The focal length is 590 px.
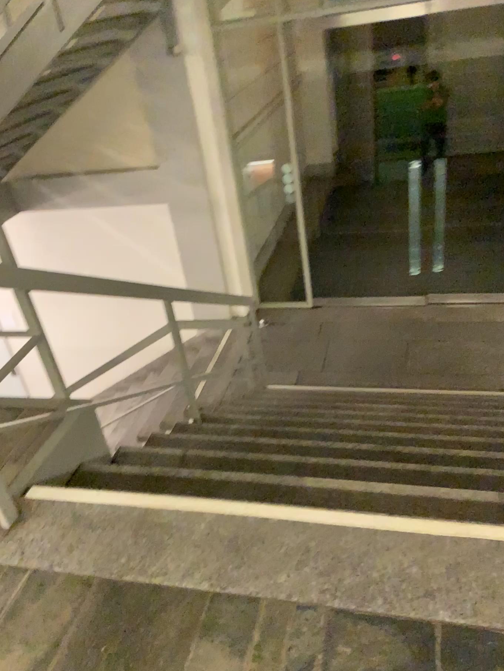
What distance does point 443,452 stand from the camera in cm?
270

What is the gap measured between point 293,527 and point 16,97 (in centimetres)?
383

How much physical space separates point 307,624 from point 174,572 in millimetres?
424

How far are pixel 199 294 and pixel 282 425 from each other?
921 mm

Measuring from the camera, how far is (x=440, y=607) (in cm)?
150

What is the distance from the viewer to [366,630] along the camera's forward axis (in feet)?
4.86

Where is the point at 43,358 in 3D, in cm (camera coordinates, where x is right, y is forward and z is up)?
(-84, 239, -9)

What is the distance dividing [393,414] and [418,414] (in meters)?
0.15

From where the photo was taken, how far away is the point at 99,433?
8.51 feet

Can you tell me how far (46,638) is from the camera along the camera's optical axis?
1.59 m

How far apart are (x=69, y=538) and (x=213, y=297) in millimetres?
2141

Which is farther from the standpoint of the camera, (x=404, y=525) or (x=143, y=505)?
(x=143, y=505)

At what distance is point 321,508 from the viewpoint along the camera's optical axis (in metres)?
1.98

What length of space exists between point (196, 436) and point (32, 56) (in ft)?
9.50

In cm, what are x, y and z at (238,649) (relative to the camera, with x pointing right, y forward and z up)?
(-3, 149, -79)

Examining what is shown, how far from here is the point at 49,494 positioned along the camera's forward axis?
2064 mm

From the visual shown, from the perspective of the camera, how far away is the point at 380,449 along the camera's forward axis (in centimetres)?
279

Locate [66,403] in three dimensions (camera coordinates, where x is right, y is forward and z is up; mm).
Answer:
(-798, 2542, -289)

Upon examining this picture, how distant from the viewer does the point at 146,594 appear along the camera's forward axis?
1.68 m
